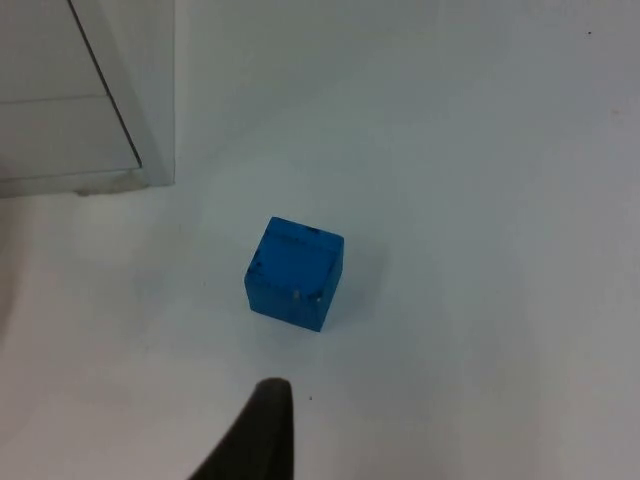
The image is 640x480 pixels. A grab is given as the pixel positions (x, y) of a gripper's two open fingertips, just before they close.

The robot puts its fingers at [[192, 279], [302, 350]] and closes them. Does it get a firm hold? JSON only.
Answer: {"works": false, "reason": "slips"}

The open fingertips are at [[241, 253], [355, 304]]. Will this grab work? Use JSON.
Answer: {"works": true}

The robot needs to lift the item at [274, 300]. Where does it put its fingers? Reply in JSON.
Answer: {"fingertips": [[246, 262], [349, 294]]}

